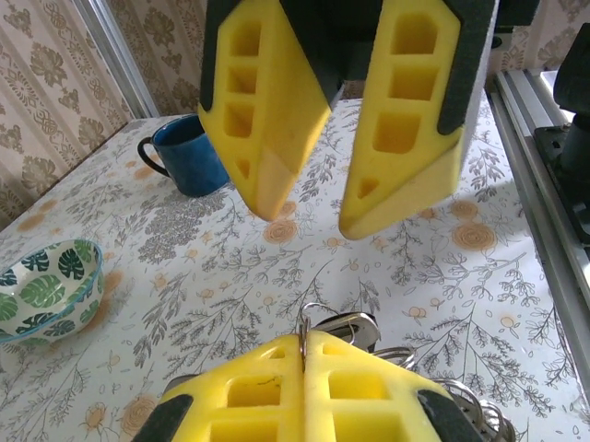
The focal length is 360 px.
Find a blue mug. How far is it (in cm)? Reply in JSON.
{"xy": [182, 146], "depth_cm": 44.2}
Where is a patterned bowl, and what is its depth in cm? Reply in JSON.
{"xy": [52, 289], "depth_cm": 38.8}
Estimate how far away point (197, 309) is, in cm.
35.0
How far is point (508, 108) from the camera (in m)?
0.519
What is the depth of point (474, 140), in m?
0.474
